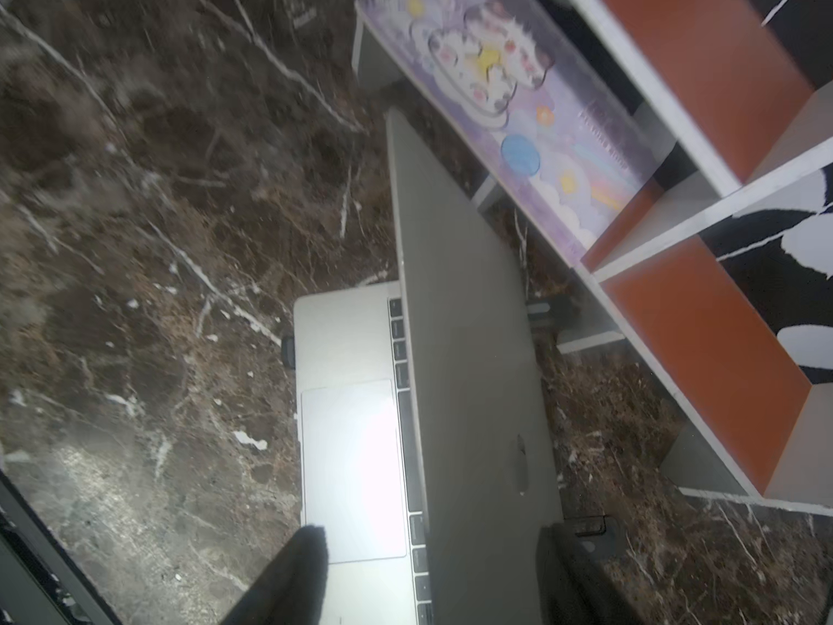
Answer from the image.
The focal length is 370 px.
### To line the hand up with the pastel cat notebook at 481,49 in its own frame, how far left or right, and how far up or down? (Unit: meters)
You'd move 0.048 meters to the right and 0.155 meters up.

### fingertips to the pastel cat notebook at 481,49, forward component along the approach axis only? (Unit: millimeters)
362 millimeters.

